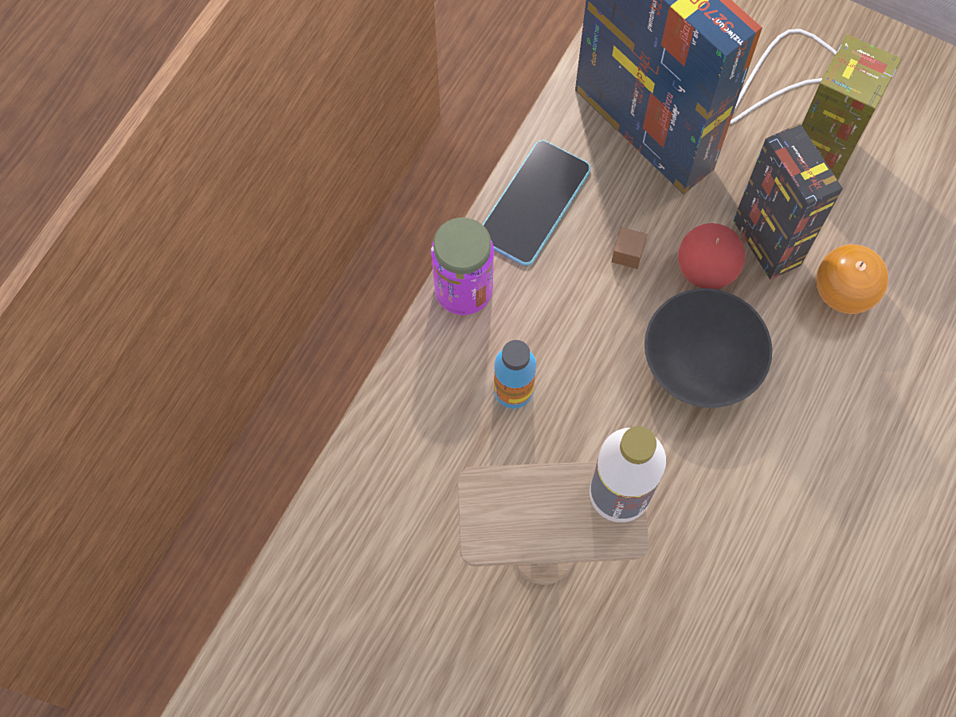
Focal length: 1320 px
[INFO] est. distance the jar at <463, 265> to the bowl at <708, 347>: 0.3 meters
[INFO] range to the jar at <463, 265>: 1.4 meters
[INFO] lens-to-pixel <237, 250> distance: 1.9 meters
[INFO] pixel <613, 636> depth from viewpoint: 1.4 meters
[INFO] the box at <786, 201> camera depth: 1.4 meters
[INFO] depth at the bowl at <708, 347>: 1.5 meters
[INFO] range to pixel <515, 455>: 1.5 meters
